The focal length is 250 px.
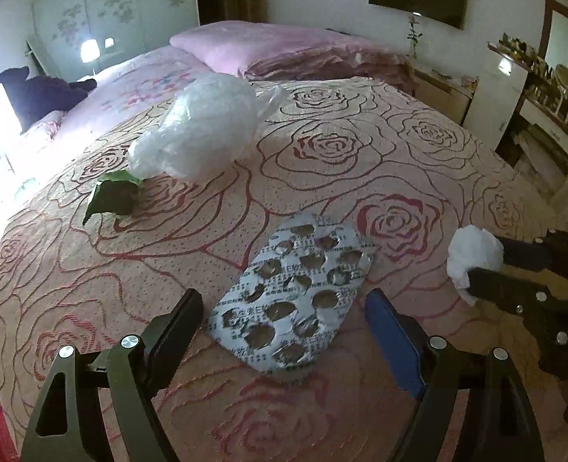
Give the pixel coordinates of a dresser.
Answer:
(541,96)

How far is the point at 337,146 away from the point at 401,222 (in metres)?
0.093

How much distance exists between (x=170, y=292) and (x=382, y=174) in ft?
0.572

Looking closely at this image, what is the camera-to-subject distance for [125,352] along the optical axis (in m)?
0.062

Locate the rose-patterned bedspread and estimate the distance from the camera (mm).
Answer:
(342, 156), 198 mm

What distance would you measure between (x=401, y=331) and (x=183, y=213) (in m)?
0.143

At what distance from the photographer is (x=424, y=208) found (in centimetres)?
16.5

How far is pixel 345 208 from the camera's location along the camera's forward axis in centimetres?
16.2

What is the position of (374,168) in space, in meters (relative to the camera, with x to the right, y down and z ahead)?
(0.075, -0.051, 0.190)

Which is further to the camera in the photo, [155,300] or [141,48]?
[141,48]

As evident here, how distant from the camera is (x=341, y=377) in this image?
0.098 m

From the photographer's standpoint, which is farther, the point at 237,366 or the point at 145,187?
the point at 145,187

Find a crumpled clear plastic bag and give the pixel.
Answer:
(203,128)

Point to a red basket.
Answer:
(2, 435)

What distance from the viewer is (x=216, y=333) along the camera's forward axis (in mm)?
106

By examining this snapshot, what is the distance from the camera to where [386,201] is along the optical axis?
168mm

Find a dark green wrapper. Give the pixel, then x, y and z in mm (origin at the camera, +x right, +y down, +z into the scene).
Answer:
[113, 195], at (-113, -23, 135)

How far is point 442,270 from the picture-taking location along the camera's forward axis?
0.437ft

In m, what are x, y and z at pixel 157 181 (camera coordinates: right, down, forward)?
(-0.100, -0.039, 0.175)

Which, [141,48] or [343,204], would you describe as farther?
[141,48]

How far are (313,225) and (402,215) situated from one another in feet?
0.224

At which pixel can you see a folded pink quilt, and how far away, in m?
(294, 56), 0.585 m

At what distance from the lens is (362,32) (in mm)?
1687
